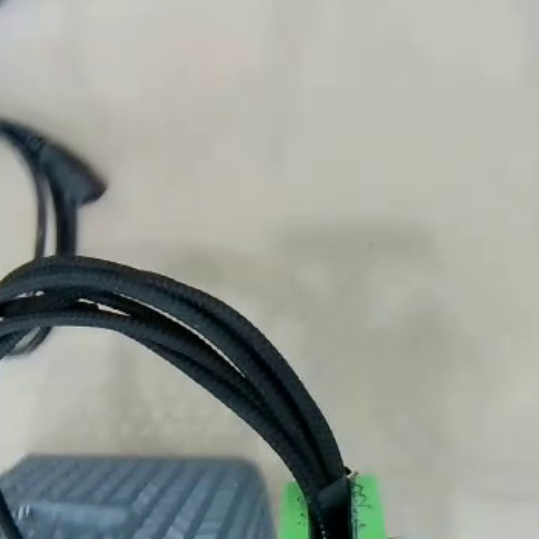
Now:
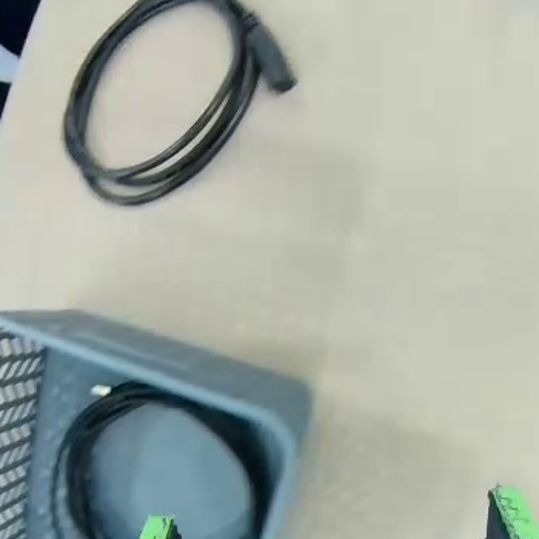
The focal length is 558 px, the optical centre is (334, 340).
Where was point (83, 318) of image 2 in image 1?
[34, 471]
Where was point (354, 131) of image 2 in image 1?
[185, 204]
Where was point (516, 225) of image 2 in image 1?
[391, 235]
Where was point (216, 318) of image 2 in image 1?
[143, 427]
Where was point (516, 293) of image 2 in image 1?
[417, 306]
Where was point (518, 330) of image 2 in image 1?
[432, 342]
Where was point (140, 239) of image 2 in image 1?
[49, 379]
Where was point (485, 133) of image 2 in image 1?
[320, 147]
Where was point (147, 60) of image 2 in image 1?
out of view
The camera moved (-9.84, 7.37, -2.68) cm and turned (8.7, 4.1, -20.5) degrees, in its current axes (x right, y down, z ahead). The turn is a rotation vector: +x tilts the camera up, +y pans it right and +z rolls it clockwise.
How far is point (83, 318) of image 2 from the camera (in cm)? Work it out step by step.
In image 1: (34, 471)
Lens distortion: too large to triangulate
Depth: about 35.1 cm
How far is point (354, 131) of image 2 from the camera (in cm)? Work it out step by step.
In image 1: (185, 204)
Lens distortion: too large to triangulate
Depth: about 34.7 cm
